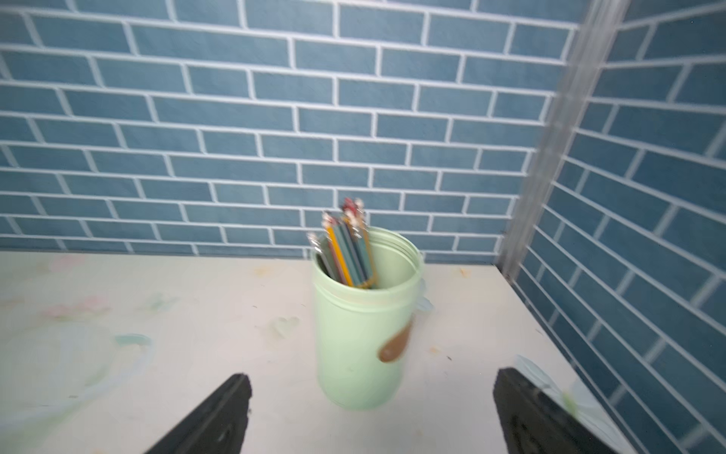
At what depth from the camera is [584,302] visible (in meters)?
0.390

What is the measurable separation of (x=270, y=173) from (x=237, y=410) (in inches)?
16.76

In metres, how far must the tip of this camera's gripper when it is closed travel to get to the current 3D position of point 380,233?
0.181

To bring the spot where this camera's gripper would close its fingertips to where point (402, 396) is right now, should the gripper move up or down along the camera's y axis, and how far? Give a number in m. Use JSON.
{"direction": "down", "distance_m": 0.123}

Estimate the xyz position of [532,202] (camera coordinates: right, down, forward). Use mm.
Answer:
(301, -54, 462)

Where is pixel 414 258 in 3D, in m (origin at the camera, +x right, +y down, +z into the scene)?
(0.049, 0.023, 0.259)

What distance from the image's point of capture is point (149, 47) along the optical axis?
0.365 m

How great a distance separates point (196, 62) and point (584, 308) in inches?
26.67

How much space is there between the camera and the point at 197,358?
31.8 cm

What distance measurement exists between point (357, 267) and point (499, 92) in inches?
13.60

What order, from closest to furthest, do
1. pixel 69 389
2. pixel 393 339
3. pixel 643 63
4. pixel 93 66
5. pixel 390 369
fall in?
pixel 393 339
pixel 390 369
pixel 69 389
pixel 643 63
pixel 93 66

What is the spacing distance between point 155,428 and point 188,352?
81 millimetres

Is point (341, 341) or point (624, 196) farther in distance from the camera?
point (624, 196)

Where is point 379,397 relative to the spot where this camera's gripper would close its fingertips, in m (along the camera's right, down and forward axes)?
(0.013, 0.109, 0.175)

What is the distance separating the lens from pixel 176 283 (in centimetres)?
42.5

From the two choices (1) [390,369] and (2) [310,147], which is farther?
(2) [310,147]

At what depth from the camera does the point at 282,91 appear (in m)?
0.401

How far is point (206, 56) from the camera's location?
0.377 metres

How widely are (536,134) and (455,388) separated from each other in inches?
14.94

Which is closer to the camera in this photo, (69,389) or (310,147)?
(69,389)

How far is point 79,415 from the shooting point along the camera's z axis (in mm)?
259

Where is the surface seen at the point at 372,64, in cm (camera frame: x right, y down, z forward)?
(0.9, -23.7, 37.9)

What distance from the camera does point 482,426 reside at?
0.905 ft

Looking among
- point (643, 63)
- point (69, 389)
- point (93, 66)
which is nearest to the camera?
point (69, 389)

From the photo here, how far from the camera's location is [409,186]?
1.511ft

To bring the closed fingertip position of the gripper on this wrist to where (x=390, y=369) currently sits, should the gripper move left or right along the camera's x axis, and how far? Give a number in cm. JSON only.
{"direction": "right", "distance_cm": 2.2}

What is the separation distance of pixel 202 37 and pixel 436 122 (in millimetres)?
362
